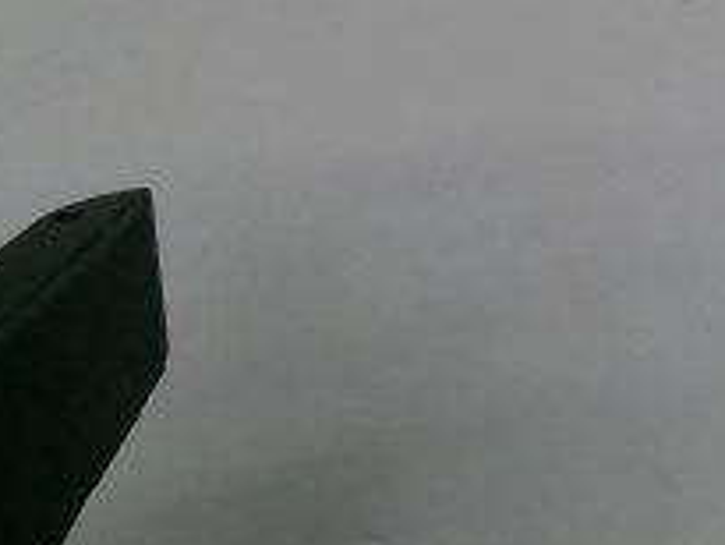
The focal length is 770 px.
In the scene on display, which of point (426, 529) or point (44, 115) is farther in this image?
point (44, 115)

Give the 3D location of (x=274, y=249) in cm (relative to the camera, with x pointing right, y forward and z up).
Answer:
(-1.7, 15.5, 0.5)

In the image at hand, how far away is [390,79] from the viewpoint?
0.17m

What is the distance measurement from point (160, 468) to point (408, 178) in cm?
7.4

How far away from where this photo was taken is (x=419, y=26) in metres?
0.18

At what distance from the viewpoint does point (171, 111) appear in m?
0.17

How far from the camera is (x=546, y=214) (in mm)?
162

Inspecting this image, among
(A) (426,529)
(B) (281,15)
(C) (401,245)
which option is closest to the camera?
(A) (426,529)

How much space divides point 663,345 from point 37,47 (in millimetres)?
147

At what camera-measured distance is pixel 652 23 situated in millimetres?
188

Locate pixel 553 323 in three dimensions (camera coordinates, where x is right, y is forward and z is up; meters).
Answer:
(0.039, 0.152, -0.010)

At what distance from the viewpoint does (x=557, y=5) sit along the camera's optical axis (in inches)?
7.38

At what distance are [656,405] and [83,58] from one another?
14.0cm

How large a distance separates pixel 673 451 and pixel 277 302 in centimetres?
8.1

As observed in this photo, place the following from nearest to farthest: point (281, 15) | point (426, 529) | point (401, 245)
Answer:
1. point (426, 529)
2. point (401, 245)
3. point (281, 15)

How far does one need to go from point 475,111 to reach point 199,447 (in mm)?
92

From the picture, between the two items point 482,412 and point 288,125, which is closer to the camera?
point 482,412

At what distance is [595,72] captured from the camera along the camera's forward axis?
18.0cm

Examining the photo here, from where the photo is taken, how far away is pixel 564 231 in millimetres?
161

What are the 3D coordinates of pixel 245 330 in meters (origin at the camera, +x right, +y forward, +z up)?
(-0.021, 0.148, -0.011)

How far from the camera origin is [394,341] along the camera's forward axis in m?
0.15
